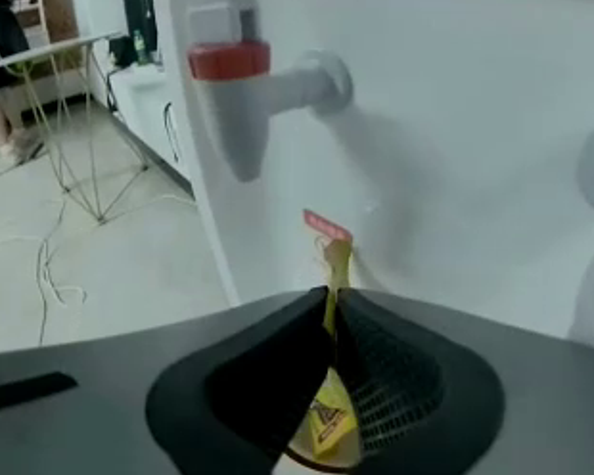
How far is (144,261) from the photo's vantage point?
109.6 centimetres

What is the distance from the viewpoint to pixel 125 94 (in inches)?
58.49

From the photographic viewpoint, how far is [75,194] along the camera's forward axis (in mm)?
1382

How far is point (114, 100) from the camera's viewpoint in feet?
5.577

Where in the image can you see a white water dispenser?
(483, 16)

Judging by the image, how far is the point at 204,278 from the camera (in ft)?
3.403

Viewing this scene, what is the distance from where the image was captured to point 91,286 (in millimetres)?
1021

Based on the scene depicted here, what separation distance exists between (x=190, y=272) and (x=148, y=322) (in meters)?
0.219

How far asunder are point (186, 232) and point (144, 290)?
0.287 m

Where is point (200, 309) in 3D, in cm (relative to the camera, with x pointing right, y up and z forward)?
(-30.8, -23.7, 96.0)

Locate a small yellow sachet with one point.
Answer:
(324, 416)

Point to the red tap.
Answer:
(232, 62)

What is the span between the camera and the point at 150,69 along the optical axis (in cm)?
157.1

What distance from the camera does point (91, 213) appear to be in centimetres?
128.5

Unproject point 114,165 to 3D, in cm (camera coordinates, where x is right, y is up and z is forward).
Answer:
(-110.5, 36.5, 158.7)
